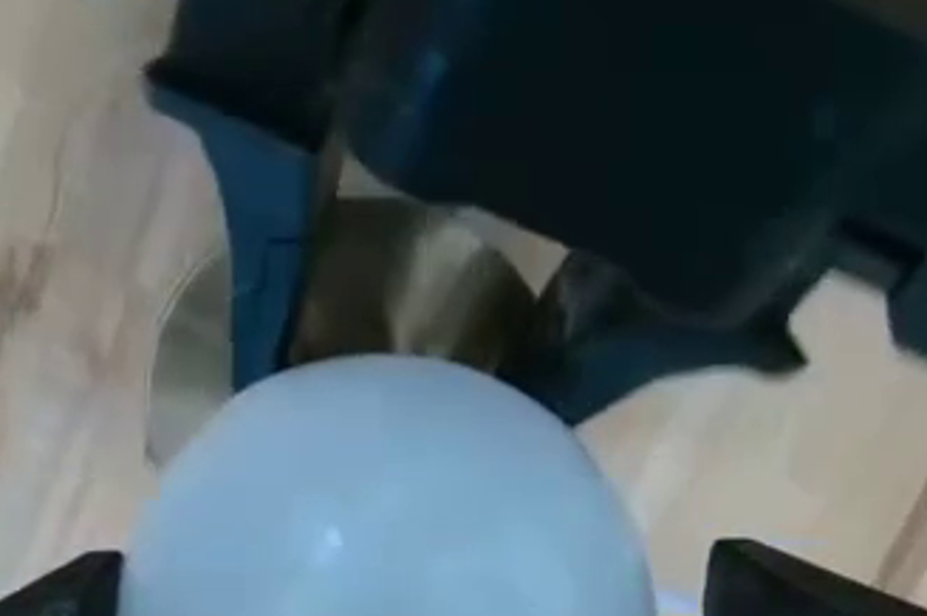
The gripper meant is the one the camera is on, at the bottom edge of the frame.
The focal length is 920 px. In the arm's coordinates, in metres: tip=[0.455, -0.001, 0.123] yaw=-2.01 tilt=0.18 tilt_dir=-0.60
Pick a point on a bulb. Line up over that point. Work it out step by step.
Bulb: at (391, 614)
Where the gripper would land: (421, 600)
Gap right in the picture ≈ -0.005 m
Gap up in the picture ≈ 0.003 m
Picture right, in the arm's axes = (cos(yaw), sin(yaw)) = (cos(-2.01), sin(-2.01)) = (-0.425, -0.905)
Picture up, in the arm's axes = (-sin(yaw), cos(yaw)) = (0.905, -0.425)
Move = gap right · picture right + gap up · picture up = -0.005 · (-0.425, -0.905) + 0.003 · (0.905, -0.425) = (0.005, 0.003) m
Target = tip + move = (0.455, -0.001) + (0.005, 0.003) = (0.460, 0.002) m
Length of the move = √(0.005² + 0.003²) = 0.006 m
Lined up before the move (within 0.02 m)? 0.006 < 0.02, so yes
